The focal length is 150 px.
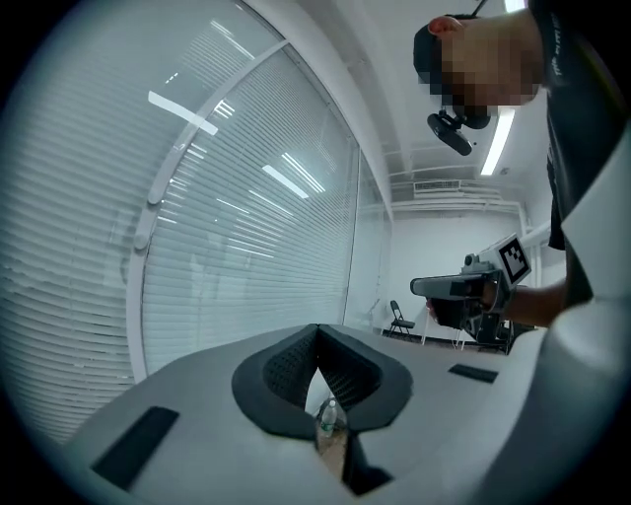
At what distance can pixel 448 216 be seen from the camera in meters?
2.523

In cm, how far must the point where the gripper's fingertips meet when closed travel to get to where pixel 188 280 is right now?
32.2

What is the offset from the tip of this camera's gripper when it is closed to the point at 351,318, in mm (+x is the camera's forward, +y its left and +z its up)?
(917, -242, -432)

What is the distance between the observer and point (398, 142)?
198.5 cm

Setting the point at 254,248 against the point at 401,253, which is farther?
the point at 401,253

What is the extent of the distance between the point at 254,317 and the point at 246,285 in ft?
0.349

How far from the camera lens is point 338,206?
74.2 centimetres

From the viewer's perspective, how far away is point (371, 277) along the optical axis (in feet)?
4.408

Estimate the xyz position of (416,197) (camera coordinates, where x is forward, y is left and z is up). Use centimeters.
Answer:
(275.2, -212.7, 117.1)

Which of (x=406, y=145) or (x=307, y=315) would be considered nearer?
(x=307, y=315)

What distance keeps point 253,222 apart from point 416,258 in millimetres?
3191

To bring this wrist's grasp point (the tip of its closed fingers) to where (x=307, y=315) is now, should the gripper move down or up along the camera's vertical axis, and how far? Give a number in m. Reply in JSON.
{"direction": "down", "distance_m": 0.219}

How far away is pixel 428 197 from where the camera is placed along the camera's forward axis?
8.566 feet

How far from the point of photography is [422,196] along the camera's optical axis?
2674 mm

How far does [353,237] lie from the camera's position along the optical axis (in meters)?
0.920

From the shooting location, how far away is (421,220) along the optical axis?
280.0cm

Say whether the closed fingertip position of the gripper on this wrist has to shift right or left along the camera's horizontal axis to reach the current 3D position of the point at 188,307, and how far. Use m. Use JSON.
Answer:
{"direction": "left", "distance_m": 0.293}

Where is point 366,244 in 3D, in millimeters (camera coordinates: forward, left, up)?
(1137, -384, 63)

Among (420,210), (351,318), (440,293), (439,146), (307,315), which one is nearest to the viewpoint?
(440,293)

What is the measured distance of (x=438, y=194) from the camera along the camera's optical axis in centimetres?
246.5

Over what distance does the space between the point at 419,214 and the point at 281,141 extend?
3419mm

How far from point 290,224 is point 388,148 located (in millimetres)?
2720

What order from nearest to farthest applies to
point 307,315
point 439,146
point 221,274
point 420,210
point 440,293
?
1. point 440,293
2. point 221,274
3. point 307,315
4. point 439,146
5. point 420,210

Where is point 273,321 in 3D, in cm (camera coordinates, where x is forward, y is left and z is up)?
(46.6, 14.8, -23.3)

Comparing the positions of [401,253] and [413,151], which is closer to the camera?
[413,151]

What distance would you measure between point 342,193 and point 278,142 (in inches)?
17.59

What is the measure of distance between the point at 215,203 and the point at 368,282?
1.257 meters
